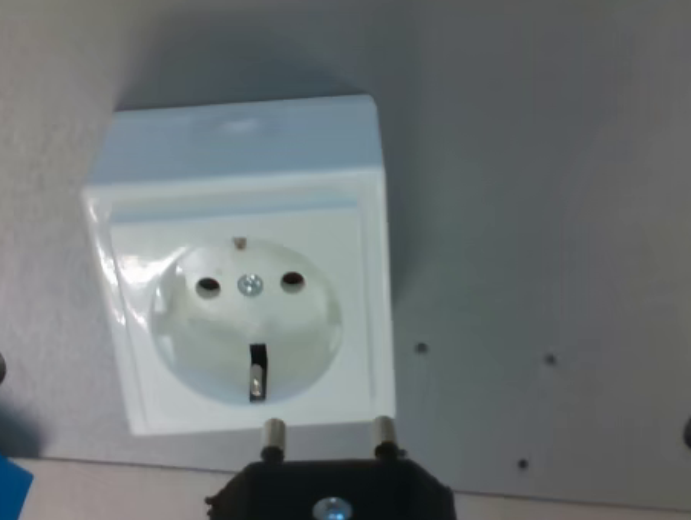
is the camera less than 9 cm away from the surface at column 92, row 112
Reply YES or NO.
NO.
Determine the distance from the surface at column 92, row 112 to the surface at column 679, row 42. In centimetres, please. Round it. Number only.
14
How much distance separates the camera from the surface at column 658, row 379, in centimetres? Round it. Number only.
26
Can you tell me whether the surface at column 212, row 312 or the surface at column 155, row 226 is closer to the camera?
surface at column 155, row 226
What's the spatial distance between the surface at column 123, row 97 and the surface at column 155, row 226, in centimetres? Round it. Number only.
5
Roughly how far is the surface at column 238, row 43 from the surface at column 658, row 379 in the actual scene, in centimetres? Round it. Number only.
15
Where along the depth axis is the surface at column 238, row 43, counting from the camera, in centimetres? Round it. Number only.
22
